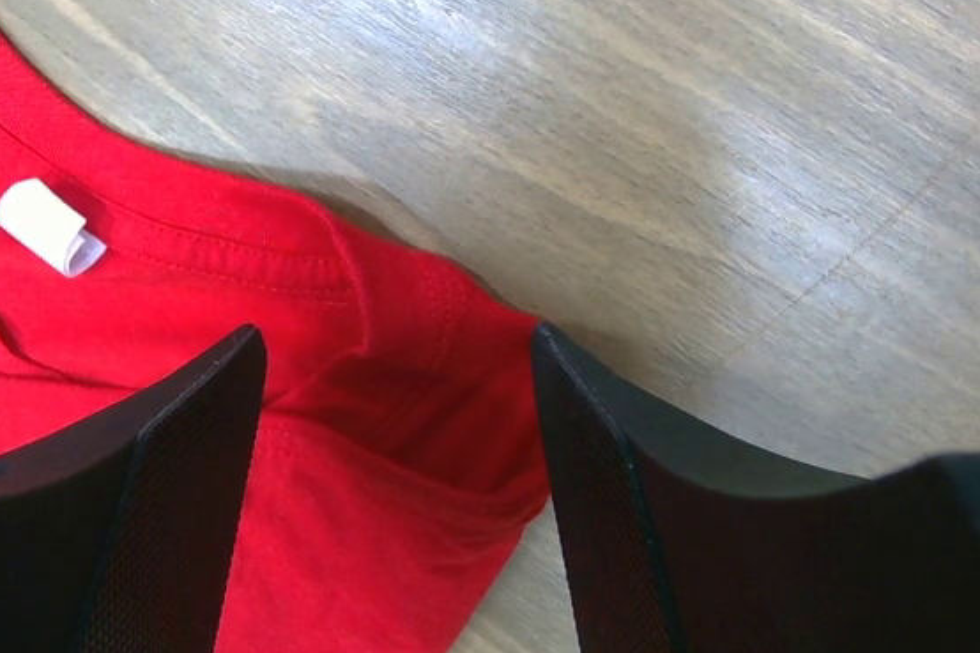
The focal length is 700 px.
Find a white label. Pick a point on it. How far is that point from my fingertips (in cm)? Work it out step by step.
Where the fingertips would meet: pixel (393, 341), depth ≈ 14.9 cm
White label: pixel (48, 225), depth ≈ 17.4 cm
Ahead = object depth - fingertip depth = 17.4 - 14.9 = 2.5 cm
Right of the fingertips ≈ -8.8 cm
Down from the fingertips ≈ -2.6 cm
Distance = sqrt(ahead^2 + right^2 + down^2) = sqrt(2.5^2 + (-8.8)^2 + (-2.6)^2) = 9.5 cm
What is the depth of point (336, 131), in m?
0.157
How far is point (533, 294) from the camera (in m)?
0.152
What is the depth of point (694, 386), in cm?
14.7
